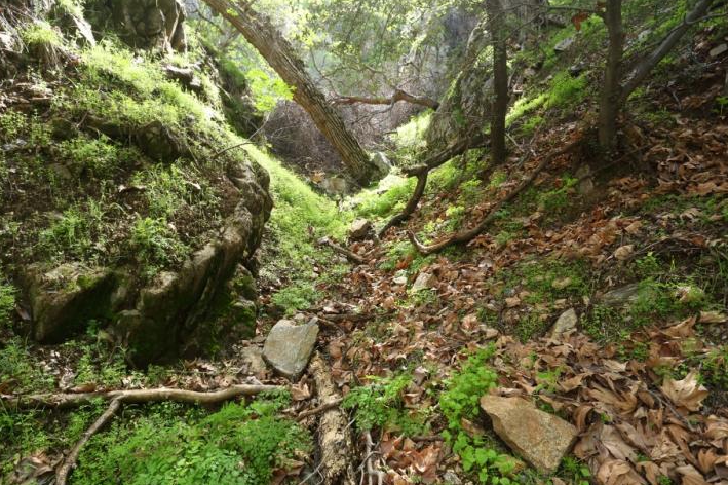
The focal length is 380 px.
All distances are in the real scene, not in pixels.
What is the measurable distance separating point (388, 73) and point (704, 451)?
37.1 ft

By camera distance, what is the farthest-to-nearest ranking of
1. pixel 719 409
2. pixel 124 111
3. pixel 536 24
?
1. pixel 536 24
2. pixel 124 111
3. pixel 719 409

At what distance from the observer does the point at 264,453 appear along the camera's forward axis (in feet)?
9.28

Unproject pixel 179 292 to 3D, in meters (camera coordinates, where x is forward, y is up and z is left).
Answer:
(3.81, -0.50, 1.86)

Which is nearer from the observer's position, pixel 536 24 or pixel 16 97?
pixel 16 97

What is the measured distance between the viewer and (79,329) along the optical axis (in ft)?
11.2

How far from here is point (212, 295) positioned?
4232mm

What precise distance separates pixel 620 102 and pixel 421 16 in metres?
3.21

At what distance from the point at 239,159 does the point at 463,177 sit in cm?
407

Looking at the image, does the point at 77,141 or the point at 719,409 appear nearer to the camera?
the point at 719,409

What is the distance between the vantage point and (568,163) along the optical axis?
5.25m

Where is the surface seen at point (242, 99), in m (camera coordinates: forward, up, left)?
(9.49, 3.60, 3.05)

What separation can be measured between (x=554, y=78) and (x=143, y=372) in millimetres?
8583

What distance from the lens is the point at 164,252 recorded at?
3.87 meters

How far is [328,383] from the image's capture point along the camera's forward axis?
362cm

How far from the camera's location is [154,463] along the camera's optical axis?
8.65ft

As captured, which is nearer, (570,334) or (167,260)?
(570,334)

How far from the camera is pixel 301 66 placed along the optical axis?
372 inches

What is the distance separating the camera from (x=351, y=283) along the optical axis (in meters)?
5.70

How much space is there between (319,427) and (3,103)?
4.70m

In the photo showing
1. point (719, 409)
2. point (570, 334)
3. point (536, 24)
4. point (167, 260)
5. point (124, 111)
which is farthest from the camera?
point (536, 24)

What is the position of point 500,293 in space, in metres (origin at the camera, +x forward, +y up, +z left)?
(4.03, -0.53, -1.43)

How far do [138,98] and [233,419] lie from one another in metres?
4.38
